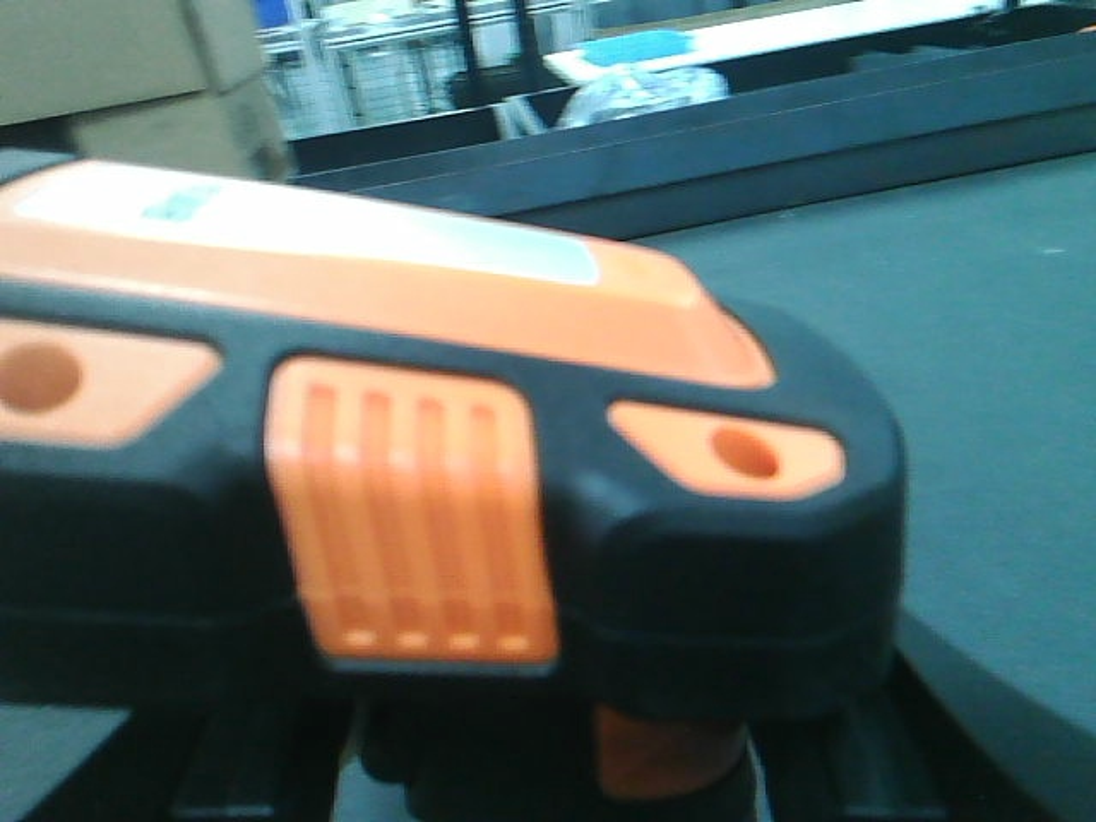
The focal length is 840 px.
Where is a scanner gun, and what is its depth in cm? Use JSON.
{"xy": [430, 464], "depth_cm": 6.2}
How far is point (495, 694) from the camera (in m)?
0.068
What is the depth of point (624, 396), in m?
0.069
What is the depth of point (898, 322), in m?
0.530
